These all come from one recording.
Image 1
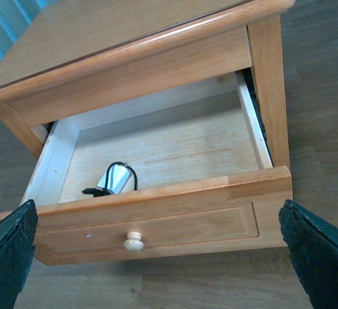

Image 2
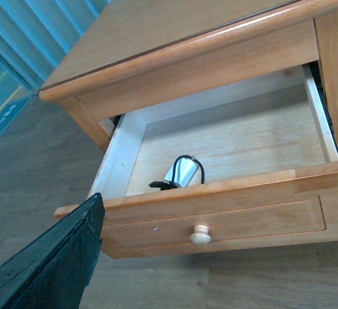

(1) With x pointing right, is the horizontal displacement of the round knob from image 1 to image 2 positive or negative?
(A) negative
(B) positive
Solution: (B) positive
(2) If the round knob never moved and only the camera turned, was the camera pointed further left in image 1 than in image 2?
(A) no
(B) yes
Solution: (A) no
